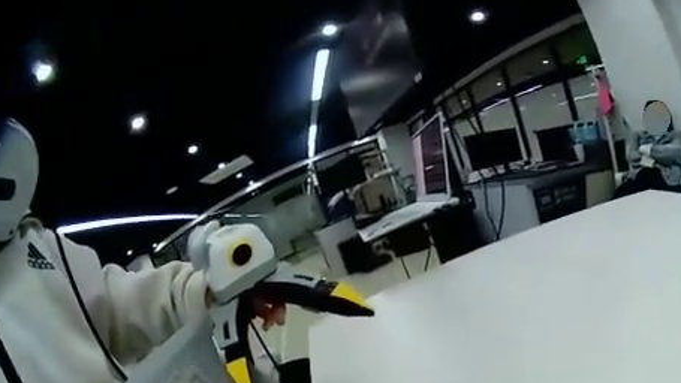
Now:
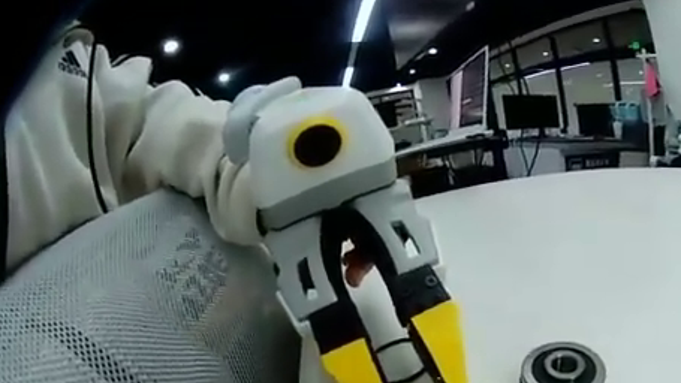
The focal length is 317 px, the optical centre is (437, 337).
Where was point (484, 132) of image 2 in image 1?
[449, 201]
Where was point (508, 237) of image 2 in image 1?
[482, 336]
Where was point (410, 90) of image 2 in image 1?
[374, 140]
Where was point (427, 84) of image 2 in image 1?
[390, 132]
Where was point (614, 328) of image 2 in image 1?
out of view
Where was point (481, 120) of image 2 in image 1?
[445, 189]
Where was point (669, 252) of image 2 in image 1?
[631, 328]
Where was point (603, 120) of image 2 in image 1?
[564, 144]
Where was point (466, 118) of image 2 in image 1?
[431, 186]
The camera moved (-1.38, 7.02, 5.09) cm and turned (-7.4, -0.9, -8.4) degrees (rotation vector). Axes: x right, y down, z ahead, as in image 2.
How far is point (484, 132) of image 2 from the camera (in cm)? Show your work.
In image 1: (449, 201)
Lens distortion: too large to triangulate
Depth ≈ 65.1 cm
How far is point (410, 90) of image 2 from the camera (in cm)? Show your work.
In image 1: (374, 140)
Lens distortion: too large to triangulate
Depth ≈ 386.8 cm
